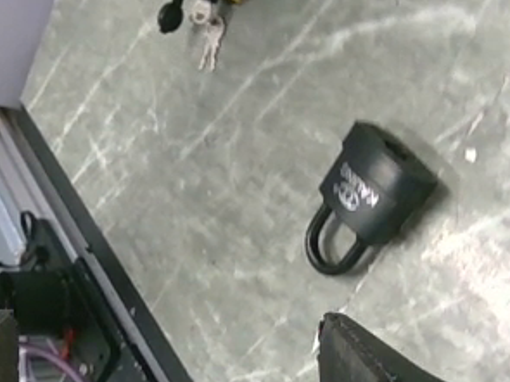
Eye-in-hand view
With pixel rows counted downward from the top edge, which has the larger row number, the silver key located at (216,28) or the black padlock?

The black padlock

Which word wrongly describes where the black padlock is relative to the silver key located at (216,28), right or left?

Left

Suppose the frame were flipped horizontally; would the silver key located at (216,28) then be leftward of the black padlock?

No

